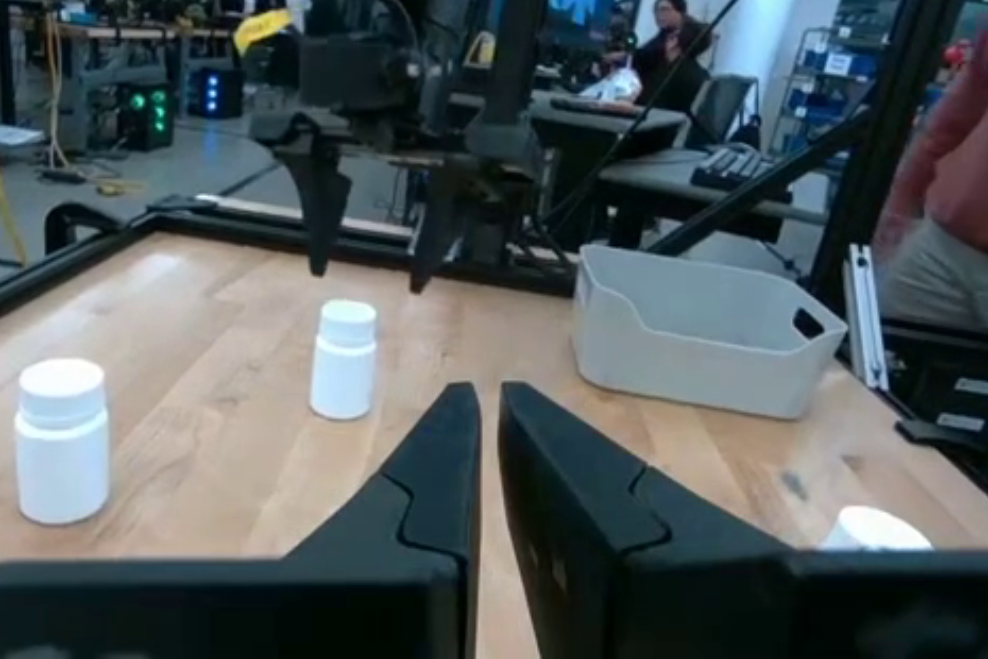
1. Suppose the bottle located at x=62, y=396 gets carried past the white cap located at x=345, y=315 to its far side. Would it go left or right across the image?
right
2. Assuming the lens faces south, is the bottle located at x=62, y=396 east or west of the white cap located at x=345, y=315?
east
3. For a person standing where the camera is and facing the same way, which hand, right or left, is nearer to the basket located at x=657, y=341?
right
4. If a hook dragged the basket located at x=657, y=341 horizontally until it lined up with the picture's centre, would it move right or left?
left
